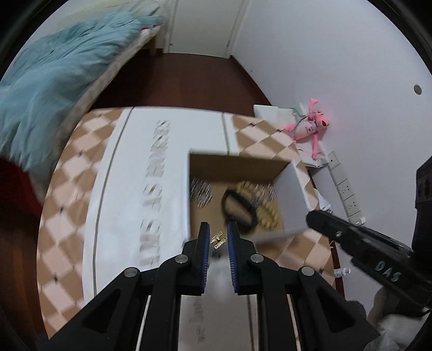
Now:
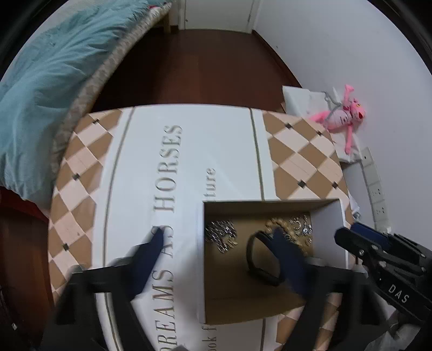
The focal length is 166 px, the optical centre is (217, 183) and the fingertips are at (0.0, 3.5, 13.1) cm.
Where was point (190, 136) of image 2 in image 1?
[177, 128]
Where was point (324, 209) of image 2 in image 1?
[281, 173]
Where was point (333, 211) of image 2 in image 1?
[288, 172]
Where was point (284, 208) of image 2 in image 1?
[250, 173]
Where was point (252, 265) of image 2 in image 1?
[226, 213]
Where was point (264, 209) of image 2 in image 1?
[234, 172]
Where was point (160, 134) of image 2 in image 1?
[153, 127]
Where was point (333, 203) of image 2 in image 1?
[287, 166]
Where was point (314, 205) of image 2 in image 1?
[275, 173]
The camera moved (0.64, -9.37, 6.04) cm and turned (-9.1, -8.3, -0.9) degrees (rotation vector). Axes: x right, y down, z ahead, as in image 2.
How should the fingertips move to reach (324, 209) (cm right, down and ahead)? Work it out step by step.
In image 1: (281, 173)
Lens distortion: too large to triangulate
Depth by eye ≈ 19.7 cm
Right of the camera ≈ 15.1 cm
Down from the camera ≈ 3.7 cm
From the fingertips = (right, down, depth) - fingertips = (15.1, 3.7, 19.7) - (0.0, 3.5, 13.1) = (15.1, 0.2, 6.6) cm
If I closed now, would that point be between the fingertips? no
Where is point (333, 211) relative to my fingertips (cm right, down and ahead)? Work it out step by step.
In image 1: (288, 172)
Lens distortion: too large to triangulate
Depth by eye ≈ 18.0 cm
Right of the camera ≈ 15.5 cm
Down from the camera ≈ 3.7 cm
From the fingertips = (right, down, depth) - fingertips = (15.5, 3.7, 18.0) - (0.0, 3.5, 13.1) = (15.5, 0.2, 4.9) cm
If I closed now, would that point be between the fingertips? no
